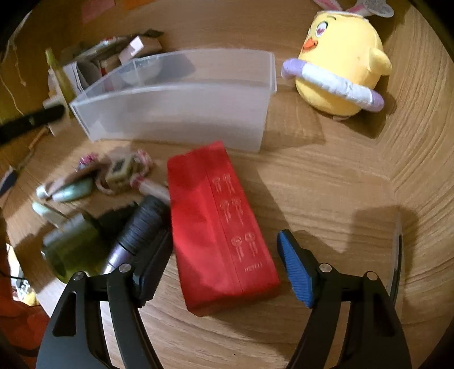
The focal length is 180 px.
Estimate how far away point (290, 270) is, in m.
0.084
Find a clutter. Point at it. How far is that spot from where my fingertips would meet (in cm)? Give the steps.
Where the fingertips would meet: at (225, 236), depth: about 12.9 cm
Clutter: at (226, 267), depth: about 8.7 cm
Ahead = object depth - fingertip depth = 8.7 - 12.9 = -4.2 cm
Right of the fingertips: about 0.0 cm
Down from the fingertips: about 0.5 cm
Total distance = sqrt(ahead^2 + right^2 + down^2) = sqrt((-4.2)^2 + 0.0^2 + 0.5^2) = 4.2 cm
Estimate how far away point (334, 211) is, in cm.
13.5
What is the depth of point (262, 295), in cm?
8.4
